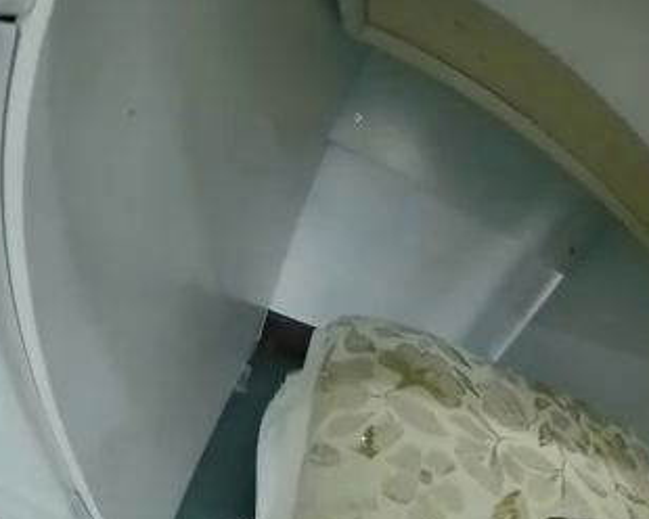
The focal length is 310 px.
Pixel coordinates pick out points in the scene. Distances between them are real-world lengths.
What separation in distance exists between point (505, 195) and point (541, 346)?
13.66 inches

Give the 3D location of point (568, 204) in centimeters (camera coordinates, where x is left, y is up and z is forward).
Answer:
(-49.5, 15.3, 56.8)

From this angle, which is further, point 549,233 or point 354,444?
point 549,233

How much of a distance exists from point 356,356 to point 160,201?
13.8cm

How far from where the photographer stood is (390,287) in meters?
0.722

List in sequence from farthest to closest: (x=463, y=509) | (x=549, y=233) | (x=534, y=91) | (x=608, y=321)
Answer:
(x=549, y=233) > (x=608, y=321) > (x=534, y=91) > (x=463, y=509)

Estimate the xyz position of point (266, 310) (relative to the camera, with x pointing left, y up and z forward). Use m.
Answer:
(0.136, -0.115, 0.749)

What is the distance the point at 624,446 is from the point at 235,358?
1.843 feet

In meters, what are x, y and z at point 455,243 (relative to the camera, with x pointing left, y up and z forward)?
(-0.275, 0.044, 0.658)

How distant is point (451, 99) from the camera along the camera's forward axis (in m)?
0.563

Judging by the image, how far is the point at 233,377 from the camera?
1.847ft

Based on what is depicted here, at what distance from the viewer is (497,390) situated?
13.2cm

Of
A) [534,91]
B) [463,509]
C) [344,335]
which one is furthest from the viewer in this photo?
[534,91]

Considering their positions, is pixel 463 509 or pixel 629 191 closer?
pixel 463 509

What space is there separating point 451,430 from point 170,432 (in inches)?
12.21

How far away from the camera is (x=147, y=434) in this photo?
23.8 centimetres

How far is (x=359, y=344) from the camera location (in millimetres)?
139

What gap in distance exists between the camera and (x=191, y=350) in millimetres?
316

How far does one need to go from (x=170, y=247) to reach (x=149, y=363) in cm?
8.8

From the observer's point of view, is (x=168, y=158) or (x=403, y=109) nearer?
(x=168, y=158)

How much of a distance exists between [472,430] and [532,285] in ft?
2.260

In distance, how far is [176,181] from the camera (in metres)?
0.192

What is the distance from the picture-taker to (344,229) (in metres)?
0.690
